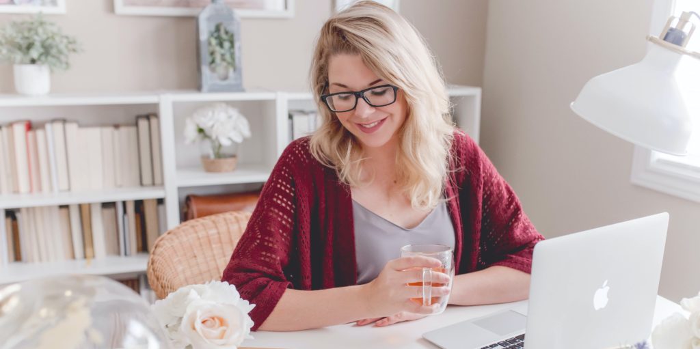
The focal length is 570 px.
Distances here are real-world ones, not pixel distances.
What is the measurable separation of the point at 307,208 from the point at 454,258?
0.43 metres

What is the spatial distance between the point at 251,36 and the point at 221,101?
1.14 ft

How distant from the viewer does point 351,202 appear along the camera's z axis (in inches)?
58.9

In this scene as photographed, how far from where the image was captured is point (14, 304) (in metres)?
0.55

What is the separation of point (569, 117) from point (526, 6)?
2.02 ft

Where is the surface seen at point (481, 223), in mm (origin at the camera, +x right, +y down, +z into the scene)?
(369, 138, 1603)

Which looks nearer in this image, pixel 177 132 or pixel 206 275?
pixel 206 275

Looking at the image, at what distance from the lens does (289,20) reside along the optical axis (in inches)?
109

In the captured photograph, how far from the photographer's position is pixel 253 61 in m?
2.75

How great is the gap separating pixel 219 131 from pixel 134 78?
0.49 m

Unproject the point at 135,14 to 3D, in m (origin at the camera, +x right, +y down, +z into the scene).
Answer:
(-0.95, -0.71, 2.53)

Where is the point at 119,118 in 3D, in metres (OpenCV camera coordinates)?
(-1.05, -0.26, 2.62)

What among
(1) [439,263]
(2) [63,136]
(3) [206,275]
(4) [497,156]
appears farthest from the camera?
(4) [497,156]

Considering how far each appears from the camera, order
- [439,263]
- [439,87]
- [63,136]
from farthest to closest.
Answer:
[63,136] → [439,87] → [439,263]

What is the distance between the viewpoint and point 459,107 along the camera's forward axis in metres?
2.91

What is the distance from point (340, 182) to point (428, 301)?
505mm

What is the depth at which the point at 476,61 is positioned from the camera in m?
3.10

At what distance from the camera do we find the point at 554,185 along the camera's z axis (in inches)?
102

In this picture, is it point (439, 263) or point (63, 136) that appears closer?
point (439, 263)

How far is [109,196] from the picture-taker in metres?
2.37

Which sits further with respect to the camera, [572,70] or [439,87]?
[572,70]

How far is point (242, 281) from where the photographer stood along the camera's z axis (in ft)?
4.26

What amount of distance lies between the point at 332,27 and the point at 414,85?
0.83 ft
